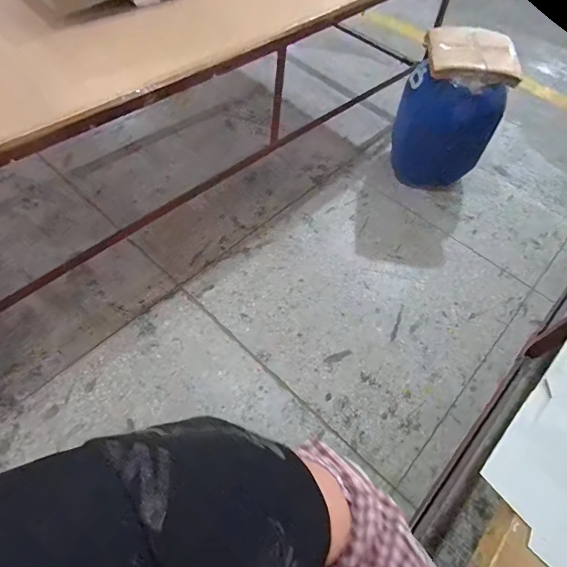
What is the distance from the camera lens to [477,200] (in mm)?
1738

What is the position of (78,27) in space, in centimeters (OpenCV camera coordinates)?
(-61.1, -76.3, 113.7)

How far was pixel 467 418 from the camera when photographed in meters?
1.228

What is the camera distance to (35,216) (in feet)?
5.239

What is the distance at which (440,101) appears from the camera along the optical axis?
1.489 metres

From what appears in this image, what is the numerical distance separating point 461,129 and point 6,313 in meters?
1.830

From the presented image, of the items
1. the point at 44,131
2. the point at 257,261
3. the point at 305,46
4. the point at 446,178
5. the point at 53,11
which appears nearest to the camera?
the point at 44,131

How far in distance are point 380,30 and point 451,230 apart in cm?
119.5

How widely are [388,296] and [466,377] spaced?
0.385 metres

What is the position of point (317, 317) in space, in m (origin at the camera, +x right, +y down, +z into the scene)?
(0.125, 0.125, 1.422)

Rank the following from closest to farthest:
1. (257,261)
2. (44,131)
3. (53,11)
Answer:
(44,131), (53,11), (257,261)

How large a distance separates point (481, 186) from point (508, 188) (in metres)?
0.125

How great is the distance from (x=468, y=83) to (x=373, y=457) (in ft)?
4.318

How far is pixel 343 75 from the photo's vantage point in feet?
6.693

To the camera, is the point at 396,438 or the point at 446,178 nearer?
the point at 396,438

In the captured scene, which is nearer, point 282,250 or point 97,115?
point 97,115

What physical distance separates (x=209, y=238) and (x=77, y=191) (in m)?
0.621

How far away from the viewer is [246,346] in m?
1.344

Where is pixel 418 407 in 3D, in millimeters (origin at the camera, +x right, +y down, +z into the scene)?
(447, 409, 1261)

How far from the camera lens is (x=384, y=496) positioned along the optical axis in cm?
33.9

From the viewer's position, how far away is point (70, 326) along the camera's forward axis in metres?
1.316

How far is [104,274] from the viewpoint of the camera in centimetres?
145.1
